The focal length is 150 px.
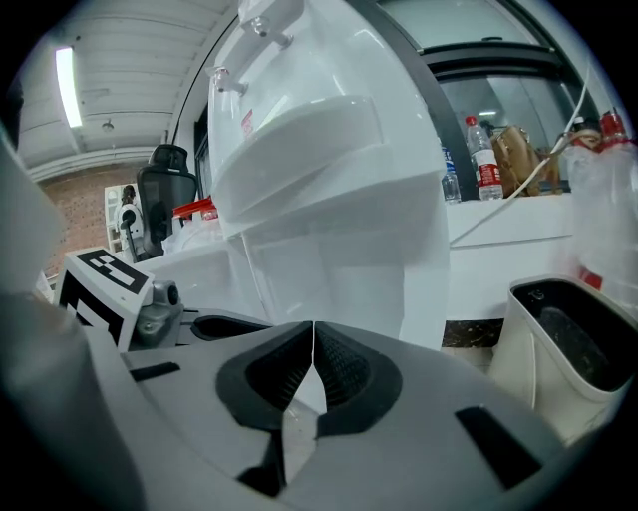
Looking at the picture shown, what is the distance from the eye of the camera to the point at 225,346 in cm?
6.3

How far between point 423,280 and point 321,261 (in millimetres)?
277

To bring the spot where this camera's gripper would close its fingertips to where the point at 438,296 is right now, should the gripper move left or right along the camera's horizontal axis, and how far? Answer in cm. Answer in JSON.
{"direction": "right", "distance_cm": 11.1}

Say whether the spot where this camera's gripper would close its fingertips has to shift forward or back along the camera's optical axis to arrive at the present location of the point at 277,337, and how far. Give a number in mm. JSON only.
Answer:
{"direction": "back", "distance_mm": 29}

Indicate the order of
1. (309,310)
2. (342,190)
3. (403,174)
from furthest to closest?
(309,310) > (342,190) > (403,174)

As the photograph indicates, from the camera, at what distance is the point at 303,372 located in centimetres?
9.0

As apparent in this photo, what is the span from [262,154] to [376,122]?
0.253 feet

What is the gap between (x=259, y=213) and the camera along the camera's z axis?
0.15m

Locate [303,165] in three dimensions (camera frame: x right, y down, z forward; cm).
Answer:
(-1.0, -5.9, 9.5)

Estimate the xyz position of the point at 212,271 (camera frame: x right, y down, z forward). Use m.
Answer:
(-0.187, 0.036, 0.236)

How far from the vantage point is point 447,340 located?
29.1 cm

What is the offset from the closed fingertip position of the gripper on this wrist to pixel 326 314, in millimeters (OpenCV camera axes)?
(31, 122, 290)

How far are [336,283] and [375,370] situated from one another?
32.5 centimetres

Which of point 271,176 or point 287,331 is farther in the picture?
point 271,176

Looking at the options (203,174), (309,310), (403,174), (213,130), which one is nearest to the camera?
(403,174)

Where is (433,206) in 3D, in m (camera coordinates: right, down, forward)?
(0.085, -0.034, 0.093)

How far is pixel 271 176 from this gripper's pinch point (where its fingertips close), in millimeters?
116

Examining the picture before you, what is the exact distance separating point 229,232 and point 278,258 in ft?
0.35

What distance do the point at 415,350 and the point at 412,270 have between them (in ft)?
0.24

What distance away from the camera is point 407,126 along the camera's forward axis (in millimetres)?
60

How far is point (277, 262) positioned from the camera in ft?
0.94

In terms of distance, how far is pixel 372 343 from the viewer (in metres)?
0.07

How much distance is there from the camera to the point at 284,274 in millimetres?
299

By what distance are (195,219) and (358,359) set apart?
398mm

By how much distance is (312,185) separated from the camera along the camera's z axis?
3.95 inches

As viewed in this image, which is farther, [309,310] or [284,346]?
[309,310]

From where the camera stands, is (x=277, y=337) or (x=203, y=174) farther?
(x=203, y=174)
